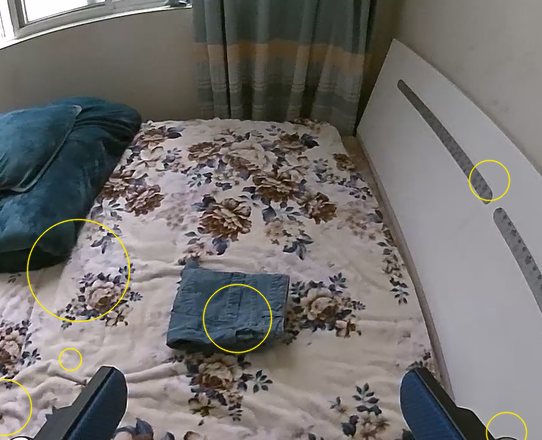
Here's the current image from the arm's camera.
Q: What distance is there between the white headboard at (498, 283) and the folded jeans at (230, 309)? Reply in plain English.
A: Measured in 3D, the distance from the white headboard at (498, 283) to the folded jeans at (230, 309) is 622 mm.
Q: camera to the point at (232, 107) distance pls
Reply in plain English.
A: The estimated depth of the point at (232, 107) from the camera is 1626 mm.
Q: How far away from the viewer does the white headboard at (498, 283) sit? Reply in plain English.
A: Looking through the camera, the white headboard at (498, 283) is about 672 mm away.
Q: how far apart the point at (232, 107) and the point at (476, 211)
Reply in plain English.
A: Going straight from the point at (232, 107) to the point at (476, 211) covers 1191 mm.
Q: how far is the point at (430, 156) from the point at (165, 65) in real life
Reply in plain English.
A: From the point at (165, 65) to the point at (430, 156) it is 1239 mm.
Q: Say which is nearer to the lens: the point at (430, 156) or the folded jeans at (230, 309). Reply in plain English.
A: Looking at the point at (430, 156) and the folded jeans at (230, 309), the camera sits closer to the folded jeans at (230, 309).
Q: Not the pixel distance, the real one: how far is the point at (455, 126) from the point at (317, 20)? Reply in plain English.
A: distance from the point at (455, 126) to the point at (317, 20) is roughly 803 mm
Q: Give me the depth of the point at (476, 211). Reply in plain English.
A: In this image, the depth of the point at (476, 211) is roughly 788 mm.
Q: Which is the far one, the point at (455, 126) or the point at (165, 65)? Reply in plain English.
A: Between the point at (455, 126) and the point at (165, 65), the one lying at greater depth is the point at (165, 65).
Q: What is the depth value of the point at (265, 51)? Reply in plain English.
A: In camera coordinates, the point at (265, 51) has a depth of 1449 mm.
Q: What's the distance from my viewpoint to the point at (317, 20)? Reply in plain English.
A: From the viewpoint of this photo, the point at (317, 20) is 1362 mm away.
